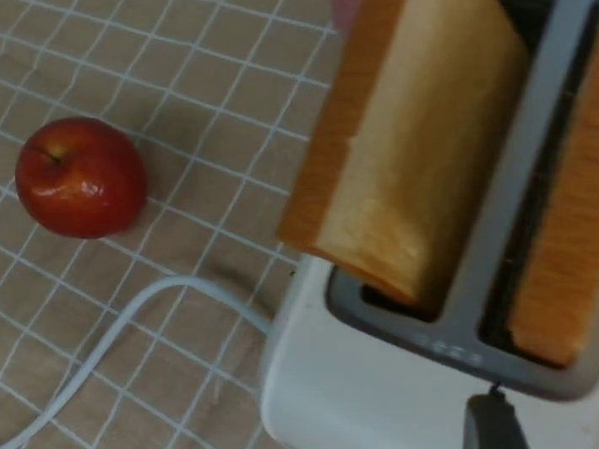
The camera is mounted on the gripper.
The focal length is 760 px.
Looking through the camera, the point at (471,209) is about 0.26 m away.
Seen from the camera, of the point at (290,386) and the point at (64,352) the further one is the point at (64,352).
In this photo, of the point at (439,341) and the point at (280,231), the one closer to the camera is the point at (280,231).
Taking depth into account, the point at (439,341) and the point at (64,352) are 0.35 m apart.
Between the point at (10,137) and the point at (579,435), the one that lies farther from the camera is the point at (10,137).
